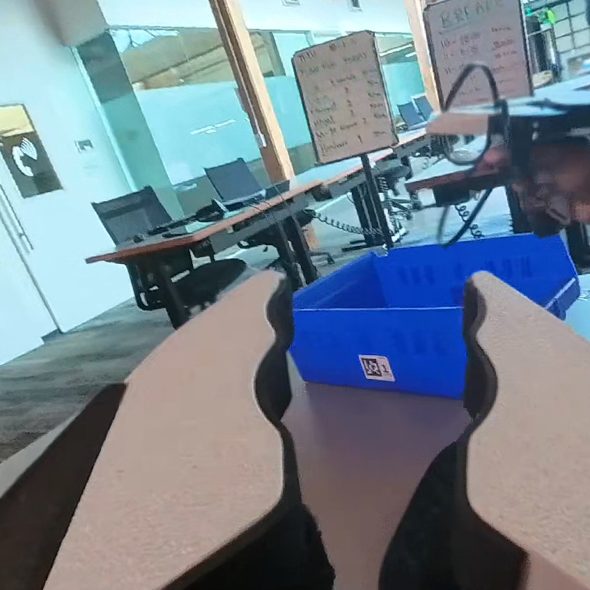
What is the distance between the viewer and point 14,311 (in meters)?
5.220

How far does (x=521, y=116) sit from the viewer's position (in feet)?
1.338

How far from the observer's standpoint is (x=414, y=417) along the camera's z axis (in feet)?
1.713

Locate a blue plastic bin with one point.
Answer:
(435, 302)

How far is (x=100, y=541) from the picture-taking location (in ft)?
0.233

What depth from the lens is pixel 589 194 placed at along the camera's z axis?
0.423 metres

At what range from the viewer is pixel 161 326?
14.945 ft

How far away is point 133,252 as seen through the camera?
282.0cm
